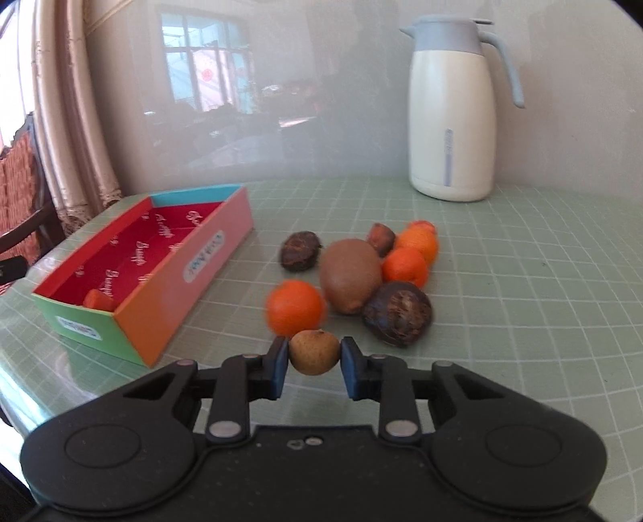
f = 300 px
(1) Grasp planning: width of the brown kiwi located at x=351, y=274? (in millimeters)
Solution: Something like 46 millimeters.
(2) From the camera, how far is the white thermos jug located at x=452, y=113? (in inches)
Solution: 12.2 inches.
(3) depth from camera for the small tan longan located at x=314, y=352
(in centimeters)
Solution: Around 11.8 centimeters.
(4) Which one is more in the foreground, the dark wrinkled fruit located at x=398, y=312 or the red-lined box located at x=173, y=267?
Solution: The dark wrinkled fruit is closest.
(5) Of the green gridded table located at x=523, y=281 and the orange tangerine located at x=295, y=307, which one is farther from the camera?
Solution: Farther: the green gridded table
